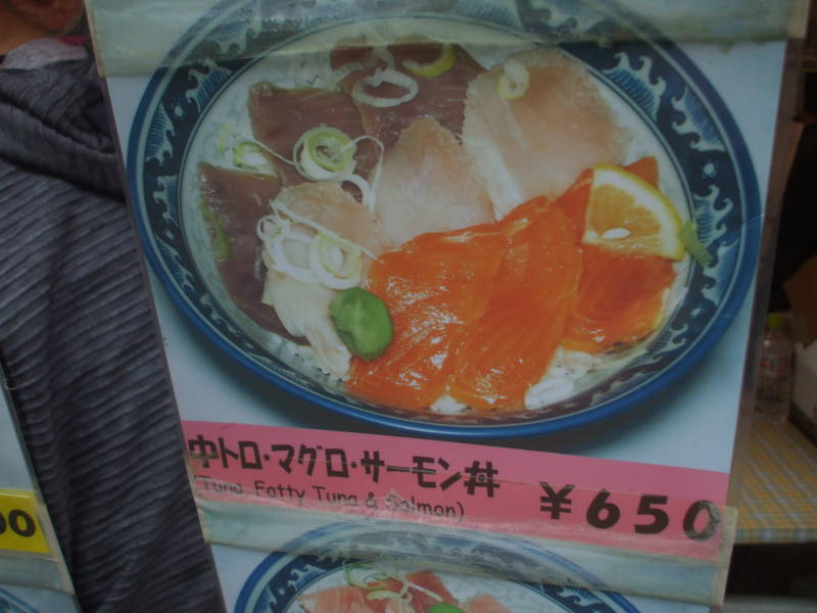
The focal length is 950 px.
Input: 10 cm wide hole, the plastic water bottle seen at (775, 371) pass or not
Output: yes
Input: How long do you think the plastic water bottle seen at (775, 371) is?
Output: 20.5 cm
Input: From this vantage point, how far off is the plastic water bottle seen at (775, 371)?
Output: 179.7 cm
